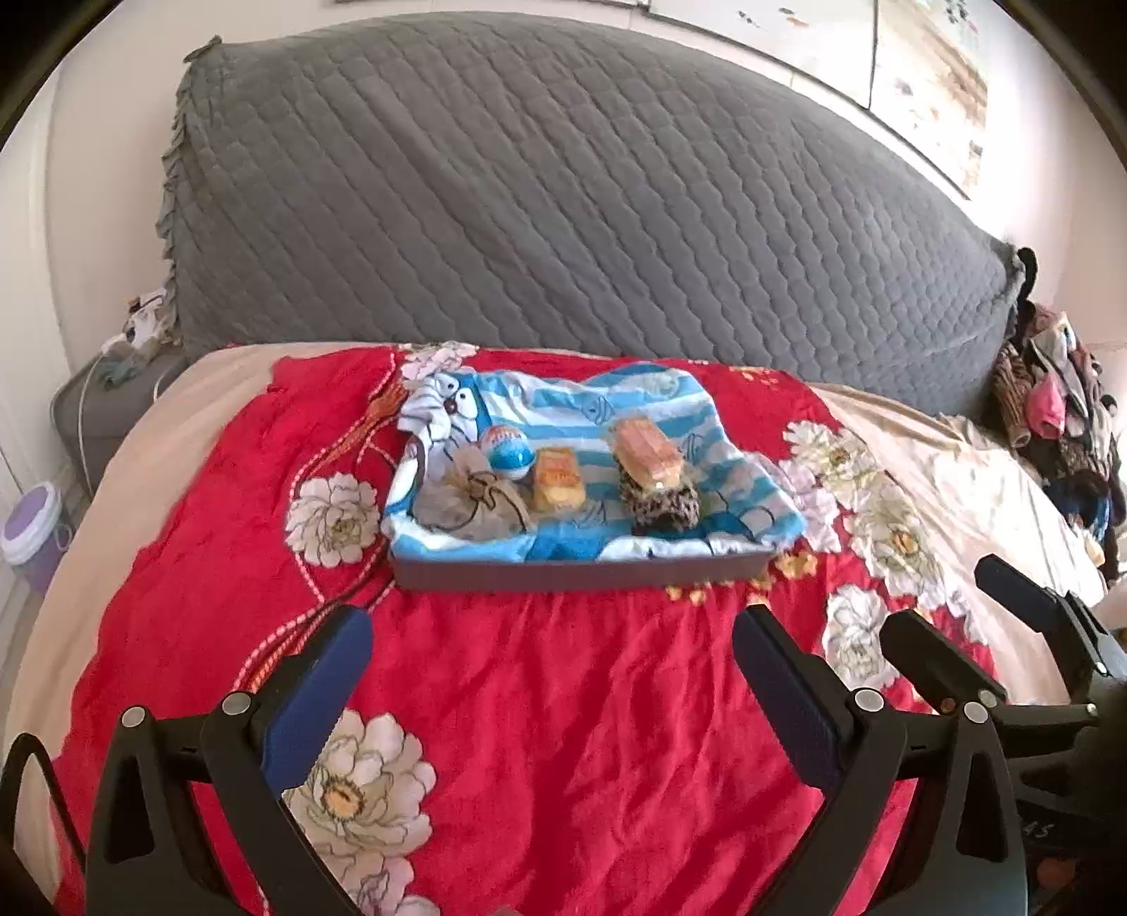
Measured across, the small orange snack at (647,456) comes to 4.6 cm.
In the comparison between the blue-and-white striped cartoon cloth and the grey quilted headboard cover, the closer to the camera is the blue-and-white striped cartoon cloth.
The real-world distance between the small orange snack at (647,456) and the blue-and-white egg-shaped toy at (502,443) is approximately 12.0 cm.
